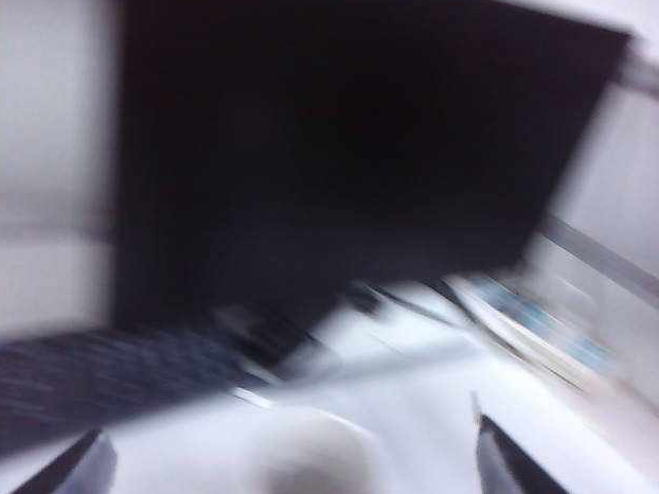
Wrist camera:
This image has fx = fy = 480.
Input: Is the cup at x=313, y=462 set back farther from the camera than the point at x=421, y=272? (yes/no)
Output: no
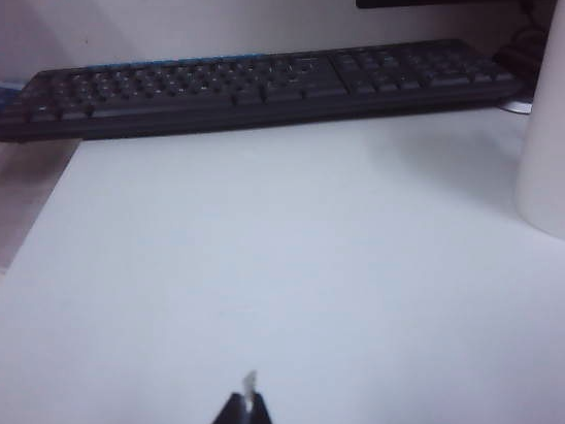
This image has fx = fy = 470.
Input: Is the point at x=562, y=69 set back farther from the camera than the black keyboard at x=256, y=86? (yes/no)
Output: no
